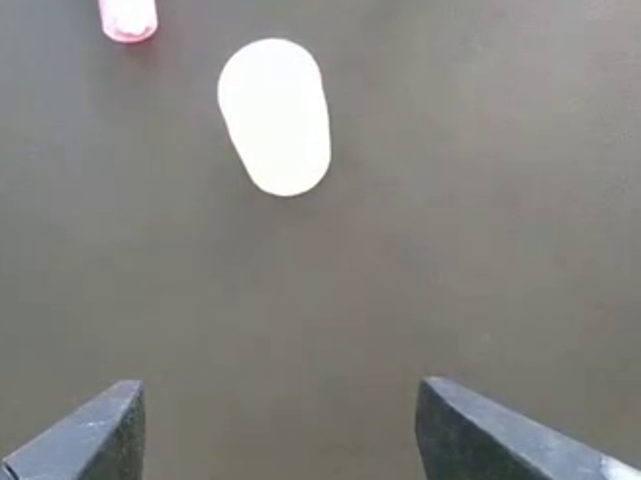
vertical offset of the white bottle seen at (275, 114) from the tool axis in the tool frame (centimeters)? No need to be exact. For the arm to point straight at the white bottle seen at (275, 114), its up/down shift in the end effector's frame is 4 centimeters up.
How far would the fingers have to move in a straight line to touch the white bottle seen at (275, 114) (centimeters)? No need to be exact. The fingertips are 11 centimeters from the white bottle seen at (275, 114).
